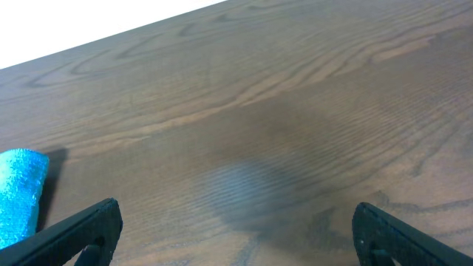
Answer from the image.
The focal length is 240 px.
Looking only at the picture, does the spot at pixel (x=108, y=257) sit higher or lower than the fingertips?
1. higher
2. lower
2.
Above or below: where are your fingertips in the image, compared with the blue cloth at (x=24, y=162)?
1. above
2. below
2.
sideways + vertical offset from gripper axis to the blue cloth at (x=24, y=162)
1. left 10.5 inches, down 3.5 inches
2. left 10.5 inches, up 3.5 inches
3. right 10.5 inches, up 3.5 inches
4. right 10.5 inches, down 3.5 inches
1.
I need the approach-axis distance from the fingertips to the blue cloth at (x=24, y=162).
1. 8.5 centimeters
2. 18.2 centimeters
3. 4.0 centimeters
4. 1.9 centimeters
2.
